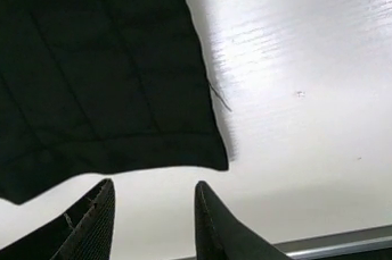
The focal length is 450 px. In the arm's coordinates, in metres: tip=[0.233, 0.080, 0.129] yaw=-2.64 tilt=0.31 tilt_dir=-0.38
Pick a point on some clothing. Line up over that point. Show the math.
Clothing: pixel (1, 34)
Where the gripper would land: (205, 44)
Error right in the picture ~ -0.115 m
Error up in the picture ~ -0.001 m
Picture right, in the arm's axes = (cos(yaw), sin(yaw)) = (cos(-2.64), sin(-2.64)) = (-0.877, -0.481)
Picture up, in the arm's axes = (-sin(yaw), cos(yaw)) = (0.481, -0.877)
Move = error right * picture right + error up * picture up = -0.115 * (-0.877, -0.481) + (-0.001) * (0.481, -0.877) = (0.100, 0.056) m
Goal = tip + move = (0.233, 0.080) + (0.100, 0.056) = (0.333, 0.136) m
Length of the move = sqrt(0.100**2 + 0.056**2) = 0.115 m
Already lined up (within 0.02 m)? 0.115 >= 0.02, so no
